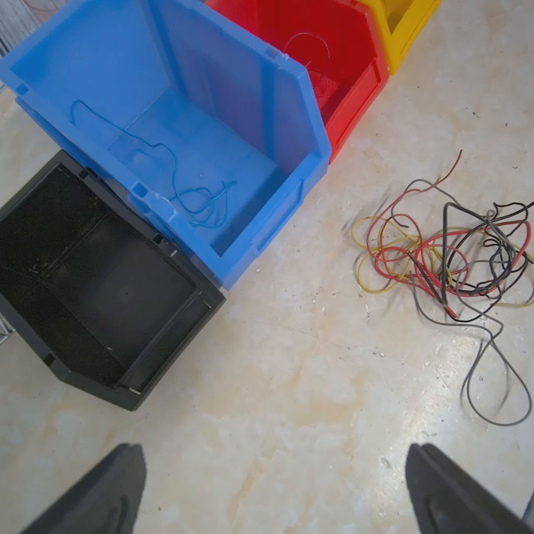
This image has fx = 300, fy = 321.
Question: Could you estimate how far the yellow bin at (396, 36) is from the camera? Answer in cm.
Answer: Around 31.3 cm.

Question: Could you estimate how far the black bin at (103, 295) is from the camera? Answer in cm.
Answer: Around 29.8 cm.

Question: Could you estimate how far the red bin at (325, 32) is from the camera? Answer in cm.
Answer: Around 30.7 cm.

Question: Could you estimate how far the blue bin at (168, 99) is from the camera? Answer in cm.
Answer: Around 35.2 cm.

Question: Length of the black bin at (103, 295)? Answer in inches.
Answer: Roughly 7.2 in at its longest.

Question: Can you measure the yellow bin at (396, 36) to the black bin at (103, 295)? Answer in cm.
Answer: It's about 39.4 cm.

